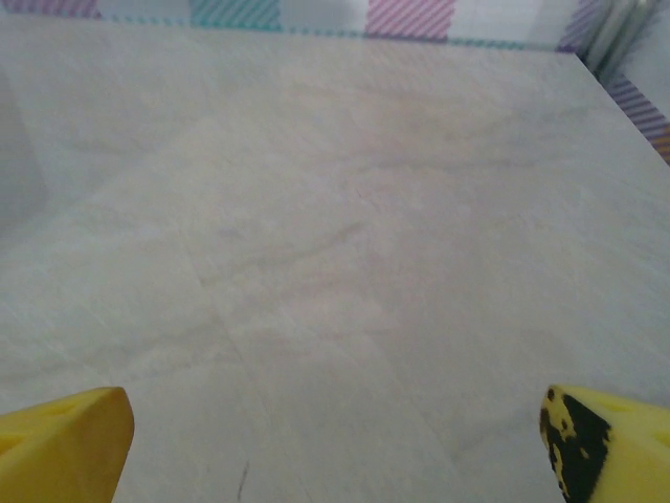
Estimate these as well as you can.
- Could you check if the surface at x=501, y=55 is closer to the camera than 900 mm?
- yes
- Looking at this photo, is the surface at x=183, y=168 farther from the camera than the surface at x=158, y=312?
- yes
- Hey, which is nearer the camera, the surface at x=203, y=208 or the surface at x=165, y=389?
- The surface at x=165, y=389 is in front.
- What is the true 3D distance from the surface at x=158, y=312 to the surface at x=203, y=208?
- About 70 mm apart.
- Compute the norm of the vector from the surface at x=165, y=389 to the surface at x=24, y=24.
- It's about 375 mm.
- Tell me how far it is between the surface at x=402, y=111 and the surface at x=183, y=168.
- I'd say 170 mm.
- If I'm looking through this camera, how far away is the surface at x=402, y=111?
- 318 mm.
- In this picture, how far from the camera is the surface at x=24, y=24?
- 358 mm or so.
